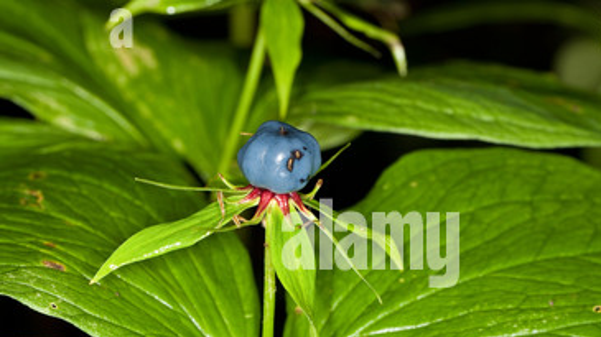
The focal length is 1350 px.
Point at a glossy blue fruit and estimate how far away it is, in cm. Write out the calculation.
Position in the image: (280, 158)
Opposite edges: (237, 158), (320, 156)
Size in the image = √((320 - 237)² + (158 - 156)²) = 83 px
True size ≈ 1.2 cm
Depth = focal length × true size / size in the image = 1350 × 1.2 / 83 = 19.5 cm
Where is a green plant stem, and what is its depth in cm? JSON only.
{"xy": [267, 332], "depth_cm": 21.9}
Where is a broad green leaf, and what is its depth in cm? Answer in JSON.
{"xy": [483, 109], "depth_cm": 27.1}
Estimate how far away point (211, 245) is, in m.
0.244
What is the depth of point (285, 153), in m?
0.200
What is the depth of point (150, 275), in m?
0.230
